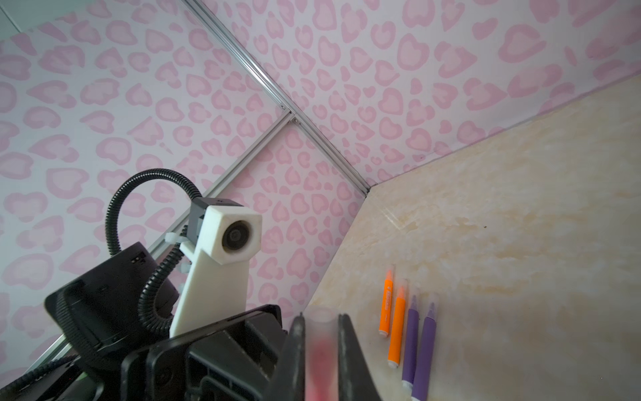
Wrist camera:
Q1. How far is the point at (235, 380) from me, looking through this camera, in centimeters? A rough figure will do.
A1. Roughly 11 centimetres from the viewpoint.

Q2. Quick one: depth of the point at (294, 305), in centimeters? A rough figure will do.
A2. I'd estimate 70 centimetres.

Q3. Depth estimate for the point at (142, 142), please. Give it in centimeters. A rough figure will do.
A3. About 59 centimetres.

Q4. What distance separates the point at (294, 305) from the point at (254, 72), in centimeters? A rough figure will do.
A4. I get 73 centimetres.

